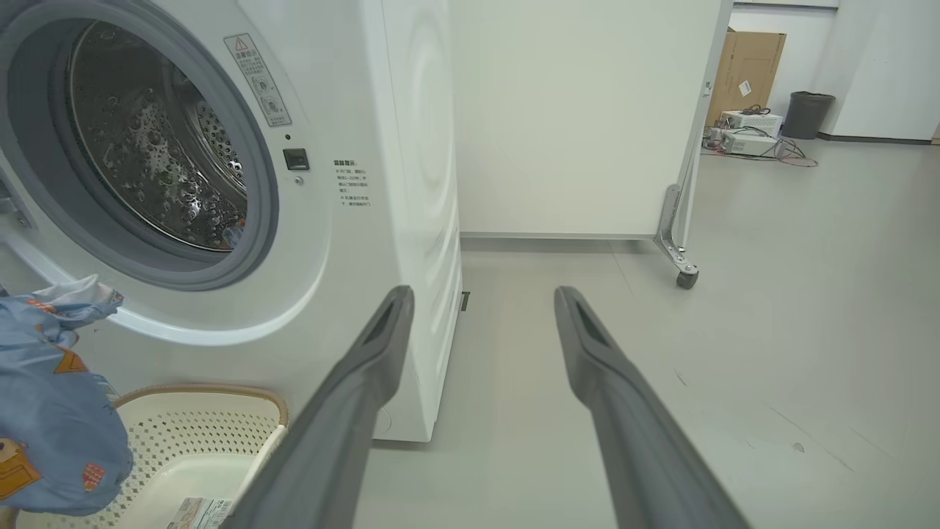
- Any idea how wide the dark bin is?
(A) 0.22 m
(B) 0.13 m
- A
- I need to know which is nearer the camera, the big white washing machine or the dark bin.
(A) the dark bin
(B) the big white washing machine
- B
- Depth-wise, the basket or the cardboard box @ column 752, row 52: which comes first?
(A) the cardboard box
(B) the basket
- B
